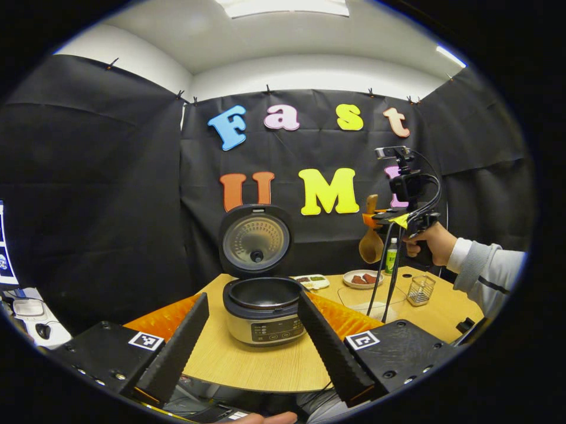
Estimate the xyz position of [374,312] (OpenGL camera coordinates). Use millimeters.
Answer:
(310, -361, -471)

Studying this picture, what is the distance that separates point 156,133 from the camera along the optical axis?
787 millimetres

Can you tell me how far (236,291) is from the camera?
1.428 ft

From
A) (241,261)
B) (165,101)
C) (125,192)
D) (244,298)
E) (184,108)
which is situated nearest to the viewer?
(244,298)

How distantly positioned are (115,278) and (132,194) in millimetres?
480

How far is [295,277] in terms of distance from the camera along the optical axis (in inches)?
34.08

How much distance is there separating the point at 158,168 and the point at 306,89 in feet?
3.659

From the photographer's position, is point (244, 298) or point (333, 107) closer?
point (244, 298)

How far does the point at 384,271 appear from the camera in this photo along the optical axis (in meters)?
0.834

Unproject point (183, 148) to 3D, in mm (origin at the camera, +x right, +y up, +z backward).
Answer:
(-613, 465, -991)

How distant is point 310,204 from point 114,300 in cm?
119.1

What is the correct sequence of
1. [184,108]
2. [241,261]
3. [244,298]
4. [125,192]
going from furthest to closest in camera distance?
[184,108] → [125,192] → [241,261] → [244,298]

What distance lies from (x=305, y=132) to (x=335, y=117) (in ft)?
0.824

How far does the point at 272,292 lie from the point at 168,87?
2161mm

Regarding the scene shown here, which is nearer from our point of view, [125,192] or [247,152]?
[125,192]

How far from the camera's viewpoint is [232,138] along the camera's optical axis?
1.038m

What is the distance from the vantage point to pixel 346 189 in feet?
3.399

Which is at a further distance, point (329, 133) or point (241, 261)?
point (329, 133)

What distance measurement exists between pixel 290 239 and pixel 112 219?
2.559 feet

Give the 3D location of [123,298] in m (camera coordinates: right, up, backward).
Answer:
(-0.753, -0.484, -0.557)

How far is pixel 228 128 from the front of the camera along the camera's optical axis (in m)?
1.034

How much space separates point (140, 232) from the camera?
2.358 feet

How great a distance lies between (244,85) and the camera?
1492 mm
